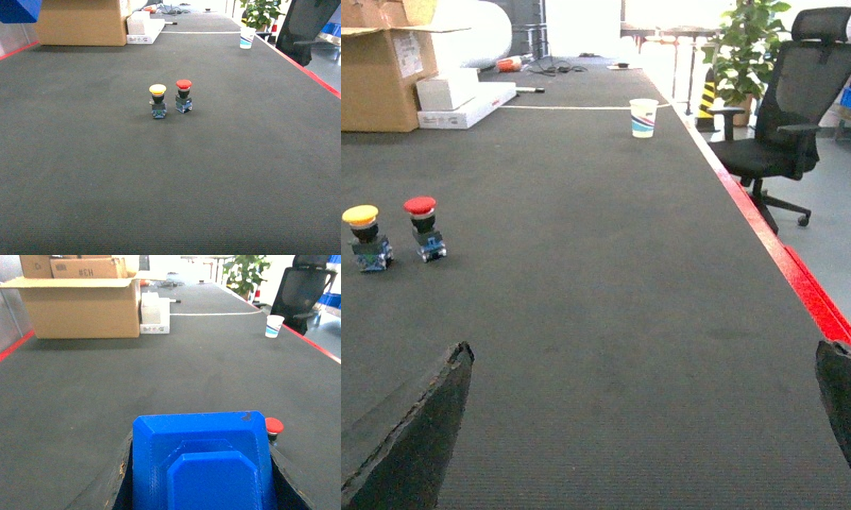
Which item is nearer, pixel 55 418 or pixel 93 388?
pixel 55 418

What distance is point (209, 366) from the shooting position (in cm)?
79.0

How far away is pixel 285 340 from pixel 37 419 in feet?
3.33

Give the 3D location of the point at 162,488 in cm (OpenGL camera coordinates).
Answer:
(-0.4, -3.1, -6.6)

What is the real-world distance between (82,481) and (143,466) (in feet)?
1.35

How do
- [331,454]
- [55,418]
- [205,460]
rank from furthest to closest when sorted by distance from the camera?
[55,418], [331,454], [205,460]

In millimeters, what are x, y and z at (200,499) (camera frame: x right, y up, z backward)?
(7, -33, -63)

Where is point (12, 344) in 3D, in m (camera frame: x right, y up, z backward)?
(-0.711, 0.189, -0.935)

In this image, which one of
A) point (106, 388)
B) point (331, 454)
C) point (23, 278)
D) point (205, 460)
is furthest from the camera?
point (23, 278)

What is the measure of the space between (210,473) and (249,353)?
0.88m

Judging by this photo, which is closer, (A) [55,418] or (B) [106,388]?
(A) [55,418]

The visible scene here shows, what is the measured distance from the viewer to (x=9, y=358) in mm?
821

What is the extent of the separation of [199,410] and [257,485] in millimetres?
521

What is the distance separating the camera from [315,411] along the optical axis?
590 mm

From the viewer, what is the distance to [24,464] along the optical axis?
1.452ft

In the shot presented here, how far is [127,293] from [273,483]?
0.94m

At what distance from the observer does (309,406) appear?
0.61m

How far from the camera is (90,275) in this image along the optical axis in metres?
0.86

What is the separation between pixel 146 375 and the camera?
730 millimetres

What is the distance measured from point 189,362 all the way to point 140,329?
1.129ft

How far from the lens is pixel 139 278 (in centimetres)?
85.4

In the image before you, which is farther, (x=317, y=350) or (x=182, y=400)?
(x=317, y=350)

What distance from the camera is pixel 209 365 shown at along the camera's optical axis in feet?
2.62
